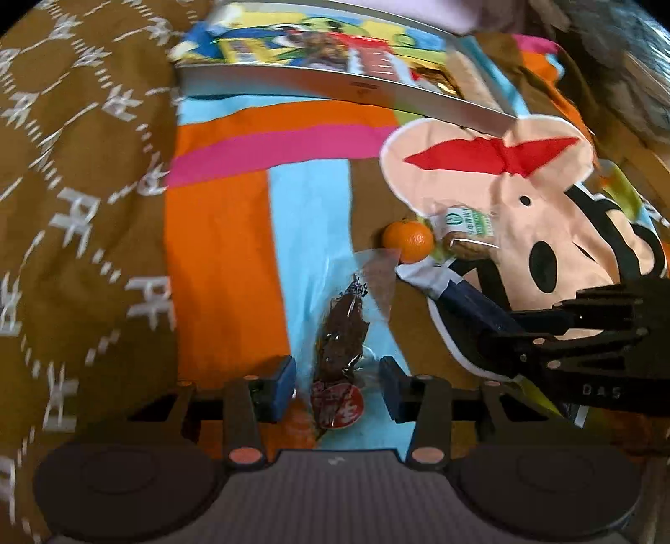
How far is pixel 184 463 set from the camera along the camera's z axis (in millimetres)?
52

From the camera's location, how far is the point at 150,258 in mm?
160

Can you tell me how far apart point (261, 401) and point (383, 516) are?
6.6 cm

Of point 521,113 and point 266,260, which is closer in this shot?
point 266,260

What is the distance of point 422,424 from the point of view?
2.90 inches

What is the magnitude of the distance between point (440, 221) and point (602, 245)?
0.204m

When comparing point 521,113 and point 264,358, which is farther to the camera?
point 521,113

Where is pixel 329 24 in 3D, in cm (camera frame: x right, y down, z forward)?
(-1.1, -38.3, 32.4)

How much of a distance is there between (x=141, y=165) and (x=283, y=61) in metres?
0.203

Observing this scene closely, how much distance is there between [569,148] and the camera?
280 millimetres

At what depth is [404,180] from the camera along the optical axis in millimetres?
248

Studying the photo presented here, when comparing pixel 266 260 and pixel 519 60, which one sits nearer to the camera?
pixel 266 260

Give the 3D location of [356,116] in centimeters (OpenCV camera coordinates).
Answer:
(1.8, -15.8, 24.9)

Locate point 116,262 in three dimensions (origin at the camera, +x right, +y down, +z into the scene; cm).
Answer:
(-12.7, -1.7, 14.5)

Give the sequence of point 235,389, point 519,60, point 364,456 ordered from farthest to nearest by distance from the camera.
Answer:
point 519,60
point 235,389
point 364,456

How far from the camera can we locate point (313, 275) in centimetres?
20.1

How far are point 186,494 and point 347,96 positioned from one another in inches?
11.87

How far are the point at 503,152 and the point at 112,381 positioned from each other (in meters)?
0.385

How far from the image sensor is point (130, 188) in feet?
0.517

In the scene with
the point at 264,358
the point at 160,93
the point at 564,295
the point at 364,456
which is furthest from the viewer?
the point at 564,295

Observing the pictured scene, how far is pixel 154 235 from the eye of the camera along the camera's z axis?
170 mm

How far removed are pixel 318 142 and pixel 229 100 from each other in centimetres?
10.0

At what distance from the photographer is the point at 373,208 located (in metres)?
0.233
